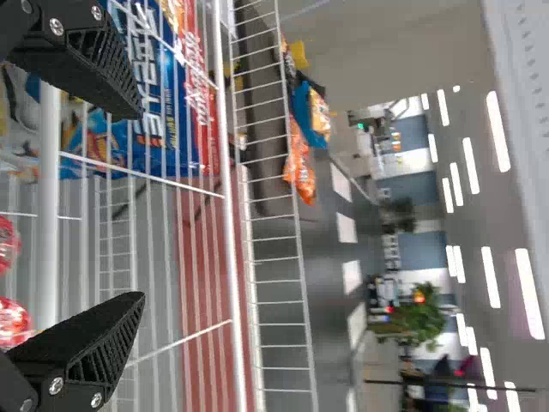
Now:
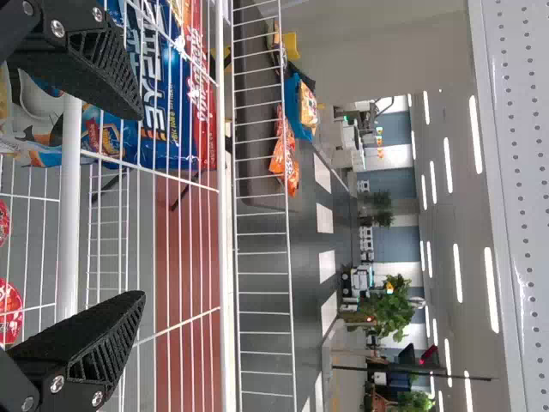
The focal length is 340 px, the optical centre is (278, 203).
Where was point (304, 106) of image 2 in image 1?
[315, 113]
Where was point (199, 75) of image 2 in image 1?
[197, 79]
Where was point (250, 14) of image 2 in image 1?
[254, 26]
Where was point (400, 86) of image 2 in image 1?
[413, 86]
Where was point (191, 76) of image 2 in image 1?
[188, 80]
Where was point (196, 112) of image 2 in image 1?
[195, 116]
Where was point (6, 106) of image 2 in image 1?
[5, 123]
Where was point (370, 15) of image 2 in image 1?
[376, 16]
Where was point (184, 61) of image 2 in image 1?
[180, 65]
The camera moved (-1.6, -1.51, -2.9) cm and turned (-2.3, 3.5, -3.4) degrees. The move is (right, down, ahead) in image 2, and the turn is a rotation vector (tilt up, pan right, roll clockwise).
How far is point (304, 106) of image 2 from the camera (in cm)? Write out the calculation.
In image 1: (315, 113)
Lens distortion: small
Without the rotation = (315, 113) rotated by (2.3, -3.5, 3.4) degrees = (300, 101)
Disparity in y = 101 - 106 = -5 px, too small to triangulate
Depth by eye ≈ 146.9 cm
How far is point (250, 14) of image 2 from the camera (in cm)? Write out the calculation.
In image 1: (254, 26)
Lens distortion: small
Without the rotation = (254, 26) rotated by (2.3, -3.5, 3.4) degrees = (244, 5)
Disparity in y = 5 - 14 = -9 px, too small to triangulate
Depth by eye ≈ 119.2 cm
